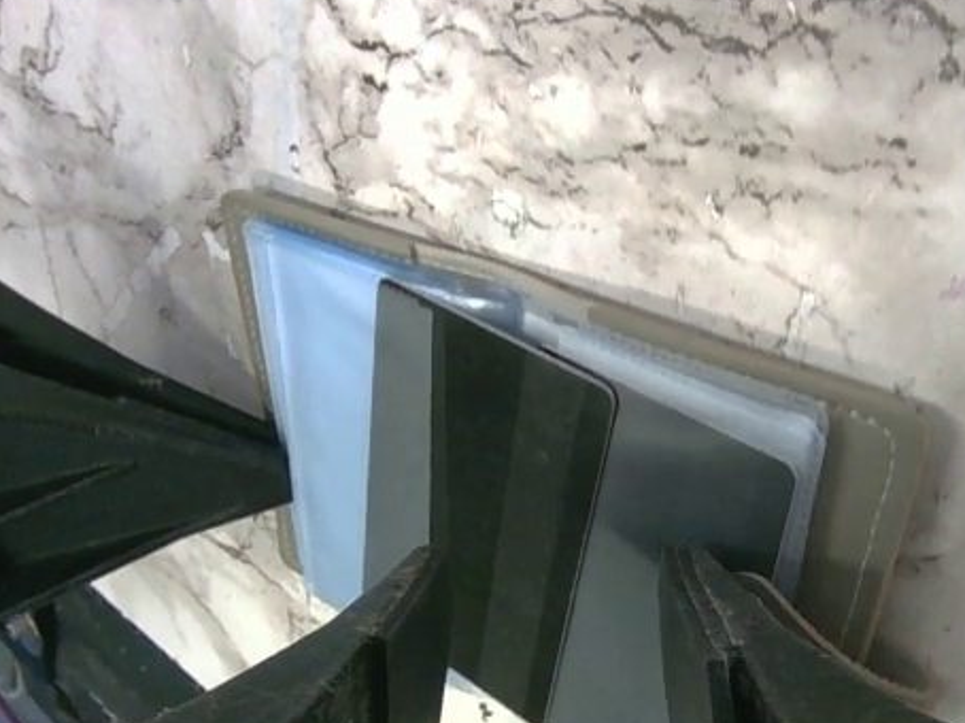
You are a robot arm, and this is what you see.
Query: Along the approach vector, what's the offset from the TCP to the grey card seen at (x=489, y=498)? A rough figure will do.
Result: Close to 0.03 m.
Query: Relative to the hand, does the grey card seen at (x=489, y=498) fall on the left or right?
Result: From what I can see, left.
